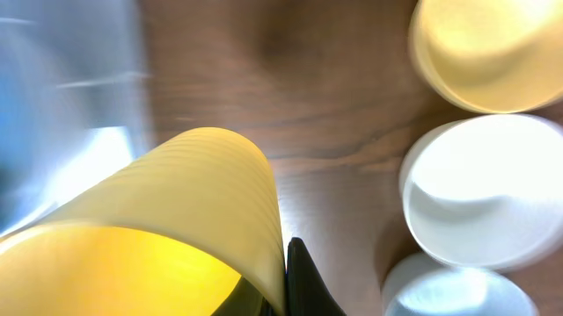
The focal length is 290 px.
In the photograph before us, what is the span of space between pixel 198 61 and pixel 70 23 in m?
0.110

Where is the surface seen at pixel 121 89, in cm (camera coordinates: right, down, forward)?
(-13.6, -5.8, 24.6)

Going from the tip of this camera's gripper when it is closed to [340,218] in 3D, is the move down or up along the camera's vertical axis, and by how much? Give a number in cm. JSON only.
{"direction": "down", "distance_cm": 2.3}

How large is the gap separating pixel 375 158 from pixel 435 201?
0.069 m

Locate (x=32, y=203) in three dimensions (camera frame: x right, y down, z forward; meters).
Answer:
(-0.232, 0.044, 0.266)

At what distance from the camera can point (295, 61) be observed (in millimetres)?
234

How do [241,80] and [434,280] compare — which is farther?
[434,280]

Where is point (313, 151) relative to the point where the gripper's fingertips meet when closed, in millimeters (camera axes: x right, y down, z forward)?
(31, -40, 158)

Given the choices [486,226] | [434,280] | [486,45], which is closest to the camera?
[486,45]

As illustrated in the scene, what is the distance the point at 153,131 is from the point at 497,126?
11.34 inches

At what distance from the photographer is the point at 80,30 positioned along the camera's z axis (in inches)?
9.27

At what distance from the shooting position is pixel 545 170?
21.4 cm

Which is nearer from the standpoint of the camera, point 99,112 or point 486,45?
point 486,45

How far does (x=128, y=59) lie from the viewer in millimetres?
240

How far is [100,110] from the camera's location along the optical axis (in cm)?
25.1

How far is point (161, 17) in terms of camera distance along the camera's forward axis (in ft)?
0.759

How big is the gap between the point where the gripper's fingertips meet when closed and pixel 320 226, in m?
0.182

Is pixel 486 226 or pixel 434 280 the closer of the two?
pixel 486 226

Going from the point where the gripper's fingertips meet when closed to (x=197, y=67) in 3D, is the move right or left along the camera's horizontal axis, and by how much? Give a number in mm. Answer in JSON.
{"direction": "left", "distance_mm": 68}

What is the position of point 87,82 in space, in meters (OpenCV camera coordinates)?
(-0.167, -0.065, 0.246)

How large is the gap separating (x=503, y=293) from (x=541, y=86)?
0.576 feet

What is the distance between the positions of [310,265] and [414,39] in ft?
0.690

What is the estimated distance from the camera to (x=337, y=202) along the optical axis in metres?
0.263

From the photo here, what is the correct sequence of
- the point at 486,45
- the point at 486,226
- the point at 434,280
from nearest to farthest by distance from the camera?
the point at 486,45, the point at 486,226, the point at 434,280

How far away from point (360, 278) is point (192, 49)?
0.868 ft

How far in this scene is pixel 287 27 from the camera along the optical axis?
0.228 meters

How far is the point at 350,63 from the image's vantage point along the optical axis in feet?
0.762
